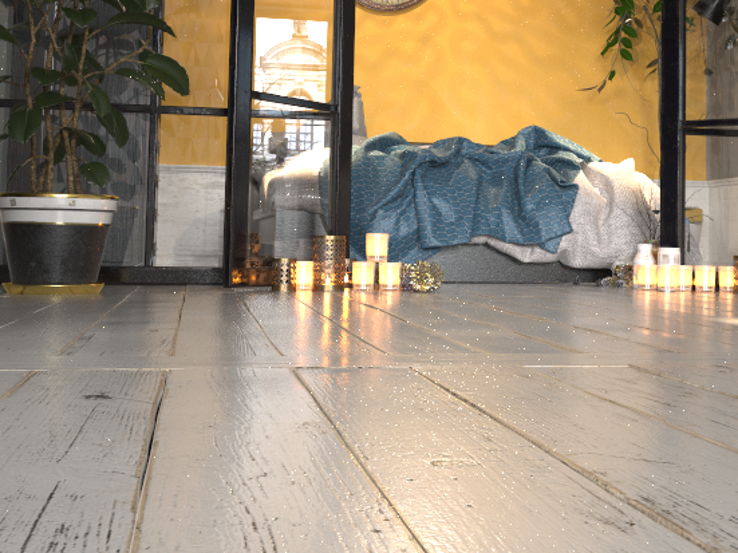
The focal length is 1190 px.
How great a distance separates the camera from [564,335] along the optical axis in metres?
2.22

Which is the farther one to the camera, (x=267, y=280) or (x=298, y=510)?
(x=267, y=280)

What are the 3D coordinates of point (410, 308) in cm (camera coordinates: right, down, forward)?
(11, 8, 302)

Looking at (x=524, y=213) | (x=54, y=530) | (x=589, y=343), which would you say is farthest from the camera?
(x=524, y=213)

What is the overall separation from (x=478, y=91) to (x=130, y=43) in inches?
129

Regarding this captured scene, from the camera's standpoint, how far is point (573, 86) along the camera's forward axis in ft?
24.0

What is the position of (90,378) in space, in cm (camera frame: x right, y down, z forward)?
(-33, 12, 148)

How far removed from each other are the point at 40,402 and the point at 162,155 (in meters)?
3.19

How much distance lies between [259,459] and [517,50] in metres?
6.59

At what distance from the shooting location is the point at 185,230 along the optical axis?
440cm

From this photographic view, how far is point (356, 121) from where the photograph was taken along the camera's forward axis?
622 cm

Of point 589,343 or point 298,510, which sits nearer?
point 298,510

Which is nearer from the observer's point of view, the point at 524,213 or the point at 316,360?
the point at 316,360

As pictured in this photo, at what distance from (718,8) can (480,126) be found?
283cm

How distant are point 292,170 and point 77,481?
11.1 ft

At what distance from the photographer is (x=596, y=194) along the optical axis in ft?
16.7

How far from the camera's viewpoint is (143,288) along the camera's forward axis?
13.5 feet

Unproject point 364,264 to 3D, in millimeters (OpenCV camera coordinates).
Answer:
(-12, -43, 4098)

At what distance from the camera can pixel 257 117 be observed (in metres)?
4.05

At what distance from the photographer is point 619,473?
882 millimetres

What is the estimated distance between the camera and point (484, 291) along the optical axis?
4.22 m

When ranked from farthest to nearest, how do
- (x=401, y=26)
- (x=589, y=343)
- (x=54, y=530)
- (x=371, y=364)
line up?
(x=401, y=26) > (x=589, y=343) > (x=371, y=364) > (x=54, y=530)

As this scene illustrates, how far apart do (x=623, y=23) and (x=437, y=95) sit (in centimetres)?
122
